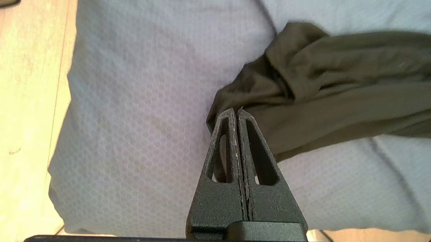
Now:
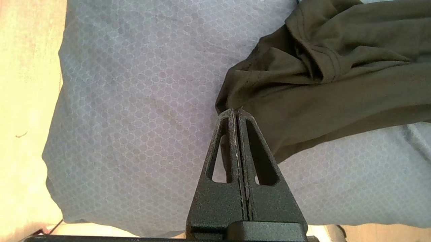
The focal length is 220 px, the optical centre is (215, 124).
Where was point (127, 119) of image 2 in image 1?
[129, 134]
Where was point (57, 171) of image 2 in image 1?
[63, 182]
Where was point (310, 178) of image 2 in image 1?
[291, 186]
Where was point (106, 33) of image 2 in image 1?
[111, 60]
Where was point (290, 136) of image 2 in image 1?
[270, 147]
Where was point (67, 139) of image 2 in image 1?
[74, 153]
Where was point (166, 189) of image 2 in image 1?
[163, 196]
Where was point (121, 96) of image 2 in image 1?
[124, 114]
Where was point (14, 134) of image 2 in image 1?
[8, 150]
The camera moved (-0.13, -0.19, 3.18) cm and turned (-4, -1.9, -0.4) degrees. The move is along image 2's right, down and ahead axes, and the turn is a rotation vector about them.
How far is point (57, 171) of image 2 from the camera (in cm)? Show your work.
Match in image 1: (63, 182)
Lens distortion: small
Corrected for the turn = (63, 182) rotated by (4, 1.9, 0.4) degrees = (75, 164)
Shift in x = 75 − 57 = 18 px
Pixels from centre = 75 − 215 = -140 px
Depth = (focal length × move right − pixels from centre × move ahead) / shift = (220 × (-0.13) − (-140) × 3.18) / 18 = (-28.6 − (-445.2)) / 18 = 416.6 / 18 = 23.1 cm
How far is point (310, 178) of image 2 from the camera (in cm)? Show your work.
Match in image 1: (291, 186)
Lens distortion: small
Corrected for the turn = (291, 186) rotated by (4, 1.9, 0.4) degrees = (297, 171)
Shift in x = 297 − 310 = -13 px
Pixels from centre = 297 − 215 = 82 px
Depth = (focal length × move right − pixels from centre × move ahead) / shift = (220 × (-0.13) − 82 × 3.18) / (-13) = (-28.6 − 260.76) / (-13) = -289.36 / (-13) = 22.3 cm
